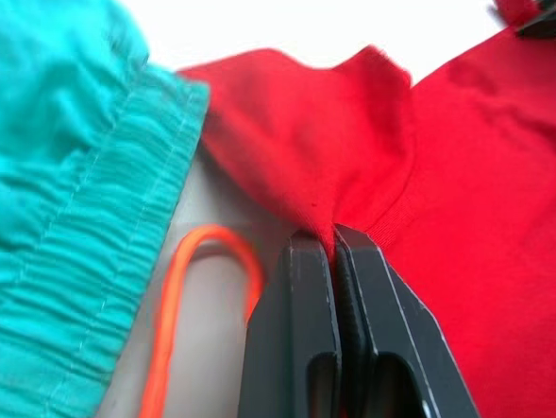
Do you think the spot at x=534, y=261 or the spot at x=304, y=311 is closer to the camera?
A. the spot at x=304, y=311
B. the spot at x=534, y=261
A

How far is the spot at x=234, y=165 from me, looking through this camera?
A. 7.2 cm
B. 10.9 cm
B

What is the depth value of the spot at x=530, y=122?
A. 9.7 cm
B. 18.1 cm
B

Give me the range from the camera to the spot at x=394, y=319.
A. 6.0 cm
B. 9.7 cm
A

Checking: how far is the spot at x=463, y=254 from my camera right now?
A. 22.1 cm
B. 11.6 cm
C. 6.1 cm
B

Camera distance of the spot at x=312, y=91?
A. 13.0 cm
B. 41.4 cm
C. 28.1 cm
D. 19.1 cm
A

